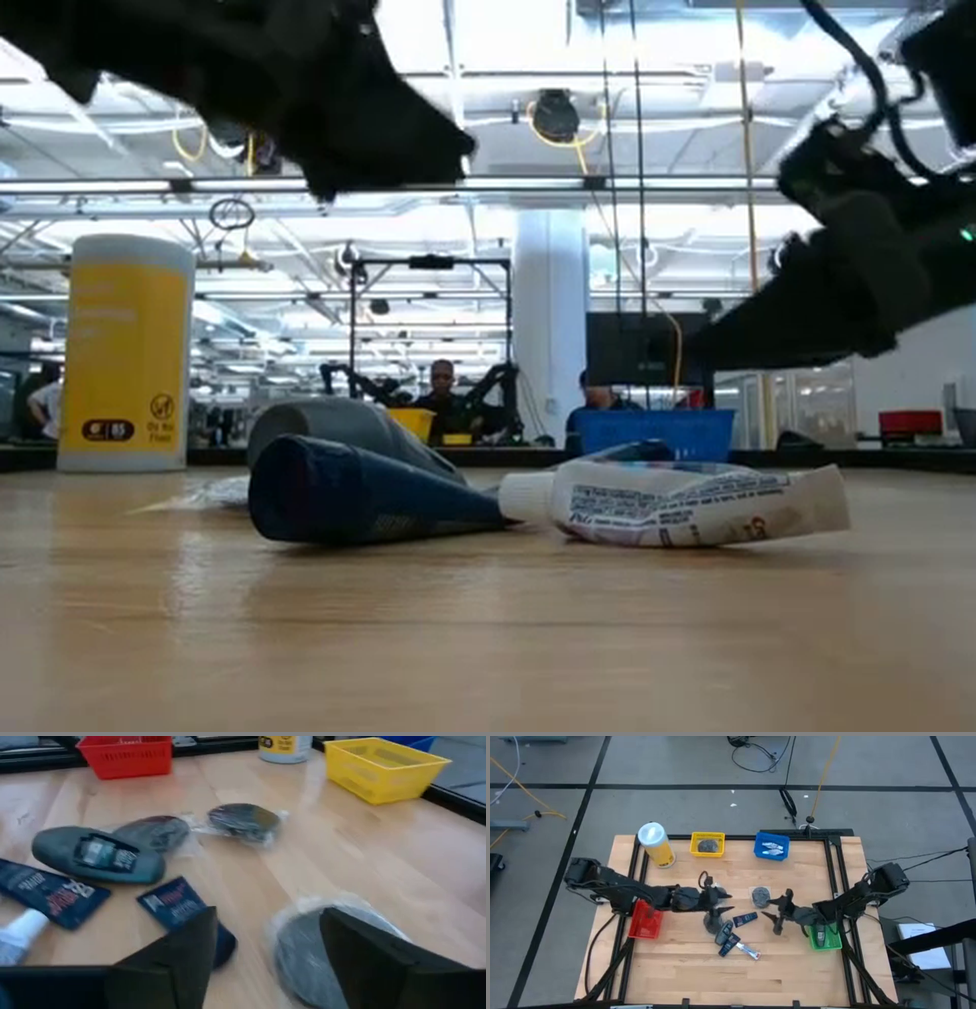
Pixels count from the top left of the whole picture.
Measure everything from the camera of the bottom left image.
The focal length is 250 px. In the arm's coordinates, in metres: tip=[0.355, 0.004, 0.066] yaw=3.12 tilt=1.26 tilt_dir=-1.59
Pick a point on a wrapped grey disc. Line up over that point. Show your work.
Wrapped grey disc: pixel (305, 954)
Going straight down, the gripper lands at: (264, 995)
Gap right in the image ≈ 0.029 m
Gap up in the image ≈ 0.025 m
Image right, in the arm's axes = (cos(yaw), sin(yaw)) = (cos(3.12), sin(3.12)) = (-1.000, 0.022)
Image up, in the arm's axes = (-sin(yaw), cos(yaw)) = (-0.022, -1.000)
Move = gap right × image right + gap up × image up = 0.029 × (-1.000, 0.022) + 0.025 × (-0.022, -1.000) = (-0.030, -0.024) m
Target = tip + move = (0.355, 0.004) + (-0.030, -0.024) = (0.325, -0.020) m
Distance to move = √((-0.030)² + (-0.024)²) = 0.038 m
Lined up before moving (within 0.02 m)? 0.038 ≥ 0.02, so no
